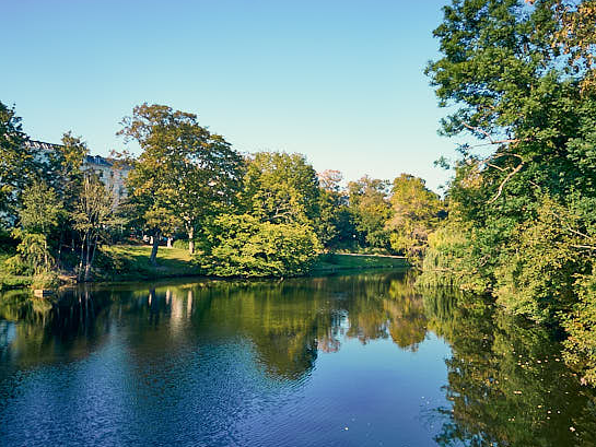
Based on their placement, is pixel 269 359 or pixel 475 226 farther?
pixel 475 226

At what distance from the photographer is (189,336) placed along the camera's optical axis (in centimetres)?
1995

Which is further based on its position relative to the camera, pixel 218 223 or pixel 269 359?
pixel 218 223

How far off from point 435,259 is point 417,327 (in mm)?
18146

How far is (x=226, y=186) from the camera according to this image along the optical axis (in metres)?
49.1

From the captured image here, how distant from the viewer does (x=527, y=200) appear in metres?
18.7

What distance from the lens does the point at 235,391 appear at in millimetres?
13436

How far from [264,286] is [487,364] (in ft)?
83.8

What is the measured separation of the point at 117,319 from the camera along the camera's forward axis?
2306 centimetres

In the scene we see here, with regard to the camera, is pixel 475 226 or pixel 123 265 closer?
pixel 475 226

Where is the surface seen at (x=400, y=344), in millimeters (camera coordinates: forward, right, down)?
(20676, 4644, 5504)

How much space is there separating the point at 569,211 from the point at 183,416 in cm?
1328

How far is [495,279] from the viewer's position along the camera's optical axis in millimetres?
30865

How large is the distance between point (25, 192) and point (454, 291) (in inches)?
1385

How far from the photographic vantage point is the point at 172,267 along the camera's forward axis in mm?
45242

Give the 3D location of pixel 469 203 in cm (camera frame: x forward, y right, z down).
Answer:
(2381, 885, -101)

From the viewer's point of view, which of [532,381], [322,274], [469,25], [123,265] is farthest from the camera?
[322,274]

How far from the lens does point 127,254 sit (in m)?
43.6

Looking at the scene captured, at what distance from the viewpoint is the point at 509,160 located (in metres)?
21.4

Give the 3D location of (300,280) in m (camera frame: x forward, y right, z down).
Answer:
(46.86, 0.20, 5.87)

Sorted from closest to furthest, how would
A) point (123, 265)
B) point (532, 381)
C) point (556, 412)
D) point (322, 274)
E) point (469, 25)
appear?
point (556, 412), point (532, 381), point (469, 25), point (123, 265), point (322, 274)

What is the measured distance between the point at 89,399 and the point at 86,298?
18.6m

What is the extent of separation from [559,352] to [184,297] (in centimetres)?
2243
